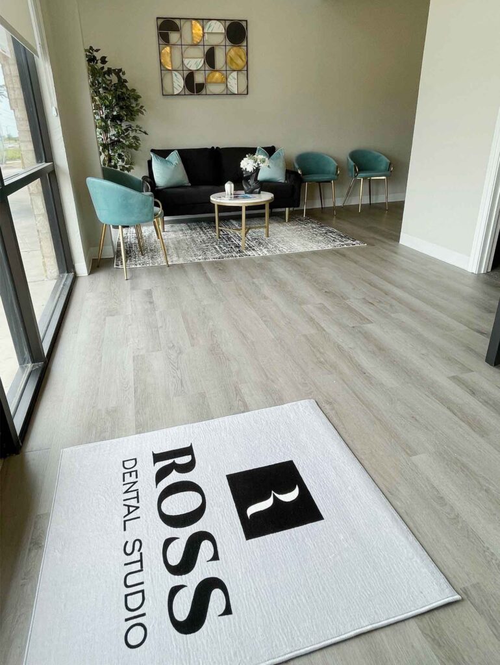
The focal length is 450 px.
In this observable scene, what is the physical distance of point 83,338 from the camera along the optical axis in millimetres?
2896

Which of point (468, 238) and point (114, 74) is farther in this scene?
point (114, 74)

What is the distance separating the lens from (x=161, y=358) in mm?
2637

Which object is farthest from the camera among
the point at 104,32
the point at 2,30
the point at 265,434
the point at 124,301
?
the point at 104,32

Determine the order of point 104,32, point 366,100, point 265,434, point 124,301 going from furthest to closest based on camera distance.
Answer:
point 366,100, point 104,32, point 124,301, point 265,434

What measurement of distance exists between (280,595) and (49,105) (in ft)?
12.4

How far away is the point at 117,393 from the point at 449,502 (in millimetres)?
1592

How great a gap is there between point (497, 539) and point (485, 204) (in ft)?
10.1

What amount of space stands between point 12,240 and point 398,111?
6171mm

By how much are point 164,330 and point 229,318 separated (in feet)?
1.53

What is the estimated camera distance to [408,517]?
1.56 metres

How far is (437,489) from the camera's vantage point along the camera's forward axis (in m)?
1.67

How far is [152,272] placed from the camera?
4.10m

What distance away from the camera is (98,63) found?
528 centimetres

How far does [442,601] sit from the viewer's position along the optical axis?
1279 millimetres

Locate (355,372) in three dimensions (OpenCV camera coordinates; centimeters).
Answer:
(58, 22, 245)

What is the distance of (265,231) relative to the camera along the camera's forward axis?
5277 mm

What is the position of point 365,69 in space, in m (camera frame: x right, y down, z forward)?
(1.61, -3.68, 6.23)

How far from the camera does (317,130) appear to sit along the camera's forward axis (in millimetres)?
6367

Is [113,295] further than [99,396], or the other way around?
[113,295]

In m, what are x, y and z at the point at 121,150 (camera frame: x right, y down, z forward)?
(-1.60, -2.25, 5.54)

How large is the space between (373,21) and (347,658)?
23.4ft
